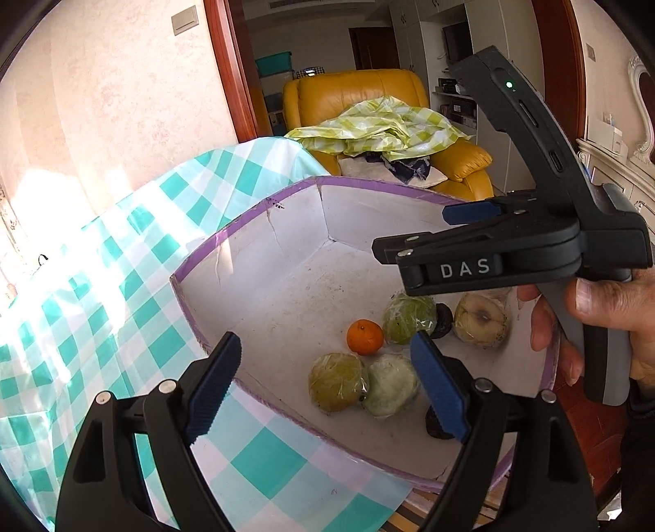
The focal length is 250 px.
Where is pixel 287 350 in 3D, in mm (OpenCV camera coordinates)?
(-45, 93, 274)

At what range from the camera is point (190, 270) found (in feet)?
0.786

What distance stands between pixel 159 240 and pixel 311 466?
52.1cm

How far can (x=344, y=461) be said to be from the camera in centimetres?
17.6

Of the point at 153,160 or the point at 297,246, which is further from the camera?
the point at 153,160

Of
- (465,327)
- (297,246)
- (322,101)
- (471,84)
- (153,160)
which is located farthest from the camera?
(322,101)

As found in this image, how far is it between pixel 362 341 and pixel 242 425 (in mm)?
152

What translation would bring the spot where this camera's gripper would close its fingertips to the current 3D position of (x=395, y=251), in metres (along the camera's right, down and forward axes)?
(0.042, -0.045, 0.019)

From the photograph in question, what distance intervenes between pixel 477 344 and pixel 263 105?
3.194 feet

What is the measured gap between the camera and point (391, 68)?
3.019 metres

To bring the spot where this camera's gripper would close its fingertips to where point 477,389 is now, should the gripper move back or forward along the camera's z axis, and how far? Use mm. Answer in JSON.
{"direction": "back", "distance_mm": 66}

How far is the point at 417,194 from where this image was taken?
27.3 cm

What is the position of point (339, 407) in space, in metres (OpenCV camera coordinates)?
(0.012, 0.122, 0.199)

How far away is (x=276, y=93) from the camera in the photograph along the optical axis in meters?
3.110

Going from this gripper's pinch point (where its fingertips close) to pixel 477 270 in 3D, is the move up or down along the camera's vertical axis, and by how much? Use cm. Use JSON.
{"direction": "up", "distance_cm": 3.4}

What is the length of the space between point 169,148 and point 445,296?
907 millimetres

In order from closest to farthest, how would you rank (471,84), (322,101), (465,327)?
(471,84) → (465,327) → (322,101)

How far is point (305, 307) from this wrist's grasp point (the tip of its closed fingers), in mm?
189

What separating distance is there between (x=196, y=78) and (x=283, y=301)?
74.4 centimetres

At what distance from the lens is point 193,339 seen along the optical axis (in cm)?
30.5

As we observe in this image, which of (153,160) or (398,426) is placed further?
(153,160)

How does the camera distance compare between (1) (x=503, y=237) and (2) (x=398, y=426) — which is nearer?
(1) (x=503, y=237)

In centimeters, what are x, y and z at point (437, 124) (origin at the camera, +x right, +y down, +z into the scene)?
(53.9, -70.0, 98.6)

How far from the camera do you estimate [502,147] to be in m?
1.425

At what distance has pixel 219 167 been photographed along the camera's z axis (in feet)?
1.597

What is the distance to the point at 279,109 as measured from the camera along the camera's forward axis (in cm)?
323.4

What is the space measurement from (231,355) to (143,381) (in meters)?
0.293
